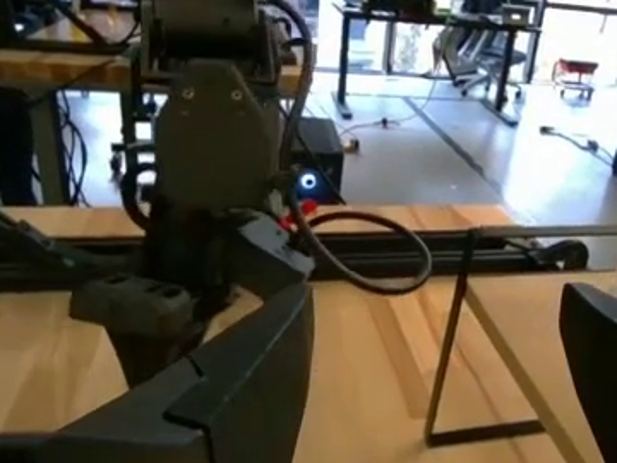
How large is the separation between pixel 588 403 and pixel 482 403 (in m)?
0.372

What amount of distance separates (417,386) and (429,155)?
3.120 metres

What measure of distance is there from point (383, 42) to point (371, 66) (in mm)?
226

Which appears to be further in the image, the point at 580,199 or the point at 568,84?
the point at 568,84

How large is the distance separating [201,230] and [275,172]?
0.216ft

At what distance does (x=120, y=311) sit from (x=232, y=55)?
16.2 cm

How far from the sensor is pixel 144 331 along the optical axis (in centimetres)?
29.8

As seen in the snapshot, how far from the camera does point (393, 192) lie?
2.869 meters

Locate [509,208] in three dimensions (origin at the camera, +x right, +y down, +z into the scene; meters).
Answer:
(1.056, -0.121, 2.785)

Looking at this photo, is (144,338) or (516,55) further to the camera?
(516,55)

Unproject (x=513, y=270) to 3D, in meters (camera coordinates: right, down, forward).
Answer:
(0.237, 0.045, 0.614)

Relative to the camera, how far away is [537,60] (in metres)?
4.583

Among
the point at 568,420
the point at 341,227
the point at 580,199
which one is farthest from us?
the point at 580,199

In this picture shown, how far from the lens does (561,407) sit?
23.3 centimetres

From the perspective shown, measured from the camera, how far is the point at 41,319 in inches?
20.82

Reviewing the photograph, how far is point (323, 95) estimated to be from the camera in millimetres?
4400

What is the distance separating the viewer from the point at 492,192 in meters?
2.938

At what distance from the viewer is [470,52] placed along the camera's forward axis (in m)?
4.514

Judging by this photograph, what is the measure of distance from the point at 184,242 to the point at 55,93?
1.350 m

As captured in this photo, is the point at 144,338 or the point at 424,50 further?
the point at 424,50

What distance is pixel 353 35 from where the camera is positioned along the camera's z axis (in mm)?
4674

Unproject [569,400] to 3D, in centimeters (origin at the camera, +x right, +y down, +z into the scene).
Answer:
(11.8, 7.7, 23.7)

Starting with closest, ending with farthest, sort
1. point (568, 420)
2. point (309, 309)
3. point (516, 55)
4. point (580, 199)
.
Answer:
1. point (309, 309)
2. point (568, 420)
3. point (580, 199)
4. point (516, 55)
